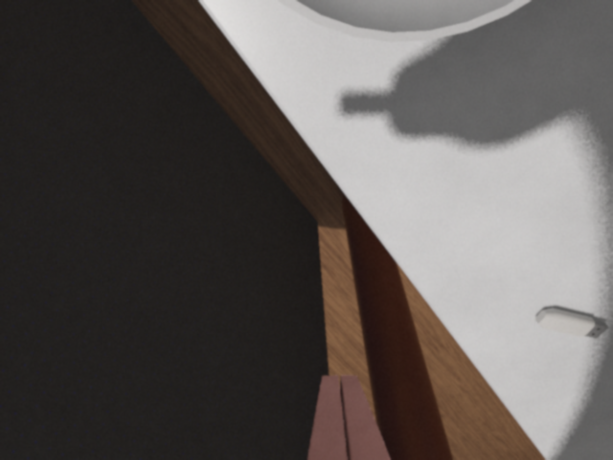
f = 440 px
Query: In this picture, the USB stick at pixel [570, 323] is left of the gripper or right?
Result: Confirmed: right.
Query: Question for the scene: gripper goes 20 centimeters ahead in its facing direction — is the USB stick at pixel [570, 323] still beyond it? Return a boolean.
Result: false
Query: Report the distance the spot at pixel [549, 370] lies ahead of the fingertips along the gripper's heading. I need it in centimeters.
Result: Looks like 12.3 centimeters.
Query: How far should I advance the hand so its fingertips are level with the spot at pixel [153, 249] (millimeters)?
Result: Still 325 millimeters.
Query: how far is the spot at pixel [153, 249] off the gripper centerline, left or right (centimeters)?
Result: 18.5 centimeters to the left, approximately.
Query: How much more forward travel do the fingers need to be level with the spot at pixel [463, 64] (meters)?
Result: The spot at pixel [463, 64]: 0.121 meters.
